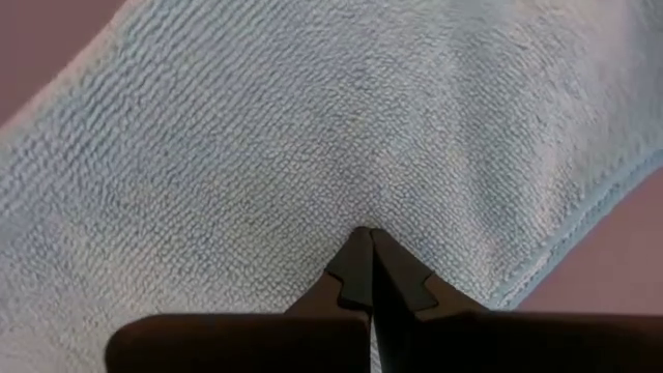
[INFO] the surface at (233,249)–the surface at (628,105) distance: 5.6 inches.
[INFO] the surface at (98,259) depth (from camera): 4.0 inches.
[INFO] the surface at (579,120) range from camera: 4.6 inches.
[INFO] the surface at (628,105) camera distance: 4.5 inches.
